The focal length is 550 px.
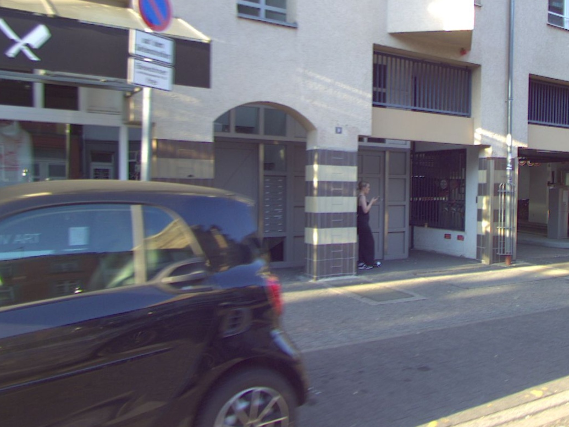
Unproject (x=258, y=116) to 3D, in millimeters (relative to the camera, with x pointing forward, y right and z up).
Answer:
(11144, -499, 1886)

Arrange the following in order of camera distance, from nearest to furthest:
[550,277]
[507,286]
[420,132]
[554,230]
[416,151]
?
[507,286]
[550,277]
[420,132]
[416,151]
[554,230]

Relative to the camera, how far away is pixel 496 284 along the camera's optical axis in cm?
842

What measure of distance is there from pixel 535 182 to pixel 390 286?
1310cm

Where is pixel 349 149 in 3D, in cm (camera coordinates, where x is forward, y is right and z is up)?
(891, 109, 101)

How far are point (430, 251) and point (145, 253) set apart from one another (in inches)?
402

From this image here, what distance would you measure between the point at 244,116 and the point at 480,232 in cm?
530

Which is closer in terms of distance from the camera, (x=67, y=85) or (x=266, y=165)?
(x=67, y=85)

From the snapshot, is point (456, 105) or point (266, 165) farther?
point (456, 105)

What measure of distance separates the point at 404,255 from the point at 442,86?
380cm

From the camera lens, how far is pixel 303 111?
8.46 meters

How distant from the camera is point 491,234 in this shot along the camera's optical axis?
34.2 ft

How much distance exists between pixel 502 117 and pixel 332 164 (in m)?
4.12

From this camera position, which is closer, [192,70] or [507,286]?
[192,70]

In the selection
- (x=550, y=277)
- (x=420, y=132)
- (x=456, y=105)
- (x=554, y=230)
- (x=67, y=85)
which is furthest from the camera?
(x=554, y=230)

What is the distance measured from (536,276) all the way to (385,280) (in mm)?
2776

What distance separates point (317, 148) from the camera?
8576mm

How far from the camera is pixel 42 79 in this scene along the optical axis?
6380mm

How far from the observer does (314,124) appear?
8.57 metres

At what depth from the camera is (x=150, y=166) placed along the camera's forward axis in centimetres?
757

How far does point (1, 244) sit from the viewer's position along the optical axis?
252 centimetres

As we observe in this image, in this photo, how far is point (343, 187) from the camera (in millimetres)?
8835

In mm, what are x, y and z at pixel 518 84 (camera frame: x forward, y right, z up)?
(10659, 4780, 2525)
